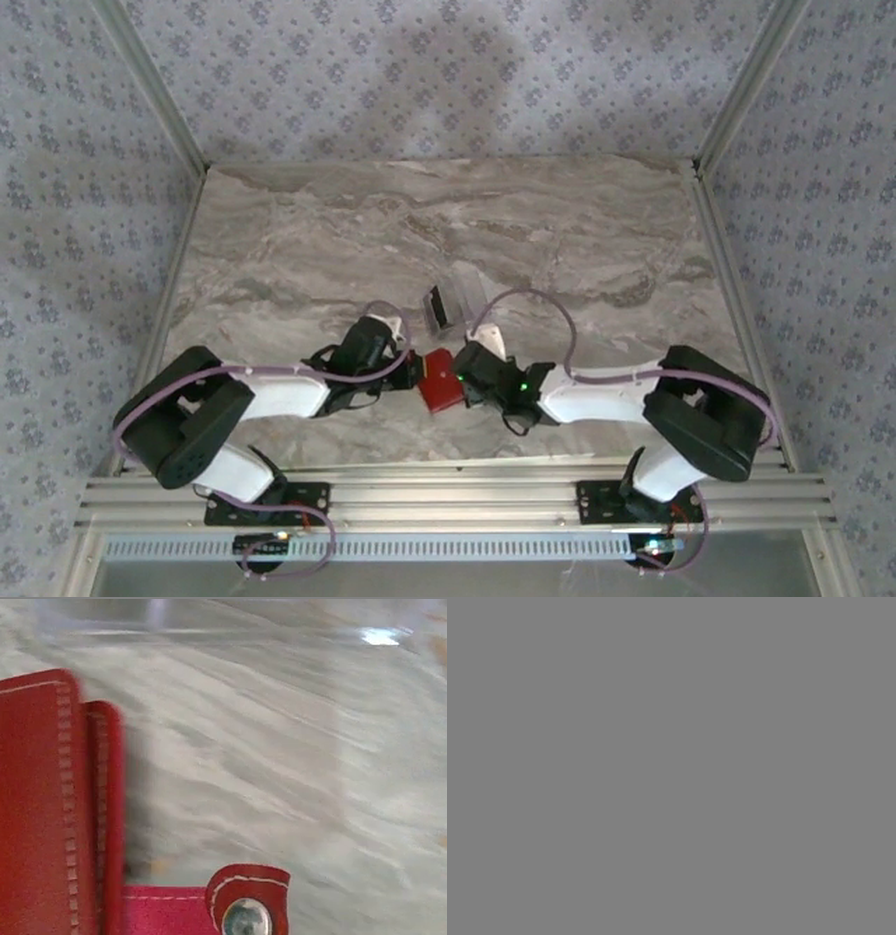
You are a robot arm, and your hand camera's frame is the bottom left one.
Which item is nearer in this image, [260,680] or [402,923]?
[402,923]

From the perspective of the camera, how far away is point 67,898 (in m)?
0.10

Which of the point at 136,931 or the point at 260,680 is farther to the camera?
the point at 260,680

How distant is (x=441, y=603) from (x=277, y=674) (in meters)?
0.04

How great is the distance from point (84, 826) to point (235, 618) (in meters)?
0.07

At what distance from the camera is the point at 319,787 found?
0.12m

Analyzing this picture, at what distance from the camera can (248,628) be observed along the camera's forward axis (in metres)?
0.13

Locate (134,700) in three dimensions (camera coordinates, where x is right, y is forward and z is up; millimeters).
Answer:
(-23, 129, 17)

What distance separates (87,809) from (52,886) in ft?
0.06

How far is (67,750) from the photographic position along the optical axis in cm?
11.1

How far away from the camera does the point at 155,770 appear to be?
123 millimetres

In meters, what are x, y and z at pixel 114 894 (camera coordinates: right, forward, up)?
(-0.023, 0.105, -0.027)

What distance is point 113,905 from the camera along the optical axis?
0.342ft

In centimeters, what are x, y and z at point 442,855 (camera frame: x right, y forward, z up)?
(4.9, 10.7, -2.0)

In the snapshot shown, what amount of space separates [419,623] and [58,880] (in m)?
0.10

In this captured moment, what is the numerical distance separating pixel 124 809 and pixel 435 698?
7.8 centimetres

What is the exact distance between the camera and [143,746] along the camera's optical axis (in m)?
0.12

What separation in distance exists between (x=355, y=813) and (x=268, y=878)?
0.03 metres

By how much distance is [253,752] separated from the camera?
0.395 feet

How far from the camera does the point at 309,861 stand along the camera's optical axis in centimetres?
11.1
